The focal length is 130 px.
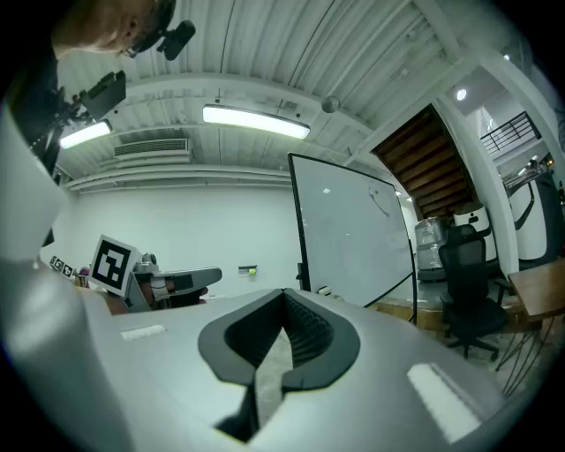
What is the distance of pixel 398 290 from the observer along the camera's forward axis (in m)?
1.512

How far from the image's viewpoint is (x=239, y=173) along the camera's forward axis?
2.104 meters

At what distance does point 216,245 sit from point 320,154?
2.435m

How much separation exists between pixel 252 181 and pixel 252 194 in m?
0.256

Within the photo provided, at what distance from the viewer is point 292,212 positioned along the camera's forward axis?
8.642 feet

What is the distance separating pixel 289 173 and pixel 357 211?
1698 millimetres

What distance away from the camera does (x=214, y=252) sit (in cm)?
196.1

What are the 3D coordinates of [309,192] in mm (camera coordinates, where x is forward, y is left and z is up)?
(651, -128, 155)

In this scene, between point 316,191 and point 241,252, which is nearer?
point 316,191

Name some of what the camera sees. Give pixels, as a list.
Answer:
- black mesh office chair (465, 283)

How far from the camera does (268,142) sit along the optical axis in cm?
191.8

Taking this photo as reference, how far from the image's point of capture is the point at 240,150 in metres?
2.006

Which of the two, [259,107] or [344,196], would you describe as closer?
[344,196]

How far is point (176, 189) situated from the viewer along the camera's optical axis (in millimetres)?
1982

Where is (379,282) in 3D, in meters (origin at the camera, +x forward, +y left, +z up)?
(0.684, -0.589, -0.361)

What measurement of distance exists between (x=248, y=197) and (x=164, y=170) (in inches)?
59.24

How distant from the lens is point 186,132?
1.447 metres

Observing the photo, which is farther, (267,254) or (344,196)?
(267,254)
